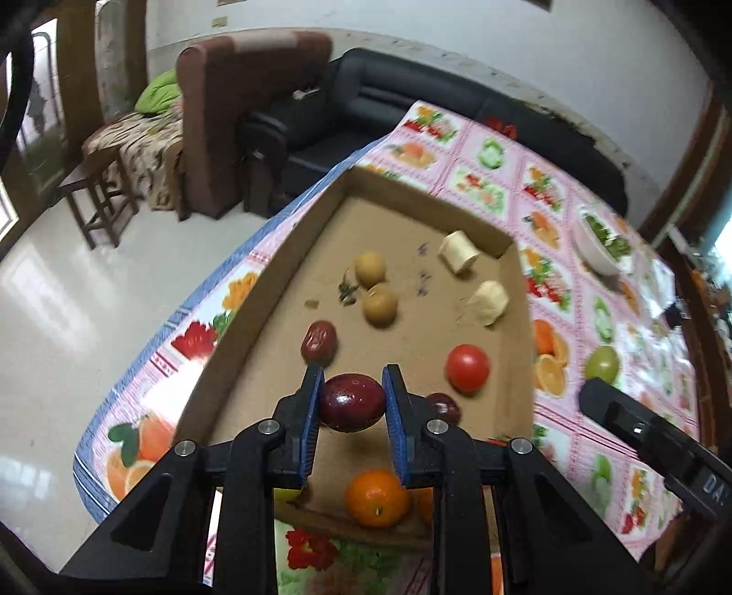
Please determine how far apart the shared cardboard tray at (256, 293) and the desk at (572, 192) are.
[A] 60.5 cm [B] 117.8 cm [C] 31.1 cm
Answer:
A
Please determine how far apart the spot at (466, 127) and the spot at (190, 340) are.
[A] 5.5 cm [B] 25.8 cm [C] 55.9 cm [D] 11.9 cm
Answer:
C
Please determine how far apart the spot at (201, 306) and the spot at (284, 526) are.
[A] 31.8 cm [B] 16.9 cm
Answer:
B
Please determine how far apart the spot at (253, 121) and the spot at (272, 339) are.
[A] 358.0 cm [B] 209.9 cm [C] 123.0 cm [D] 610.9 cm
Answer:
C
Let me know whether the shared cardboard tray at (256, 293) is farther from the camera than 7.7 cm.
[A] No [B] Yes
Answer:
B
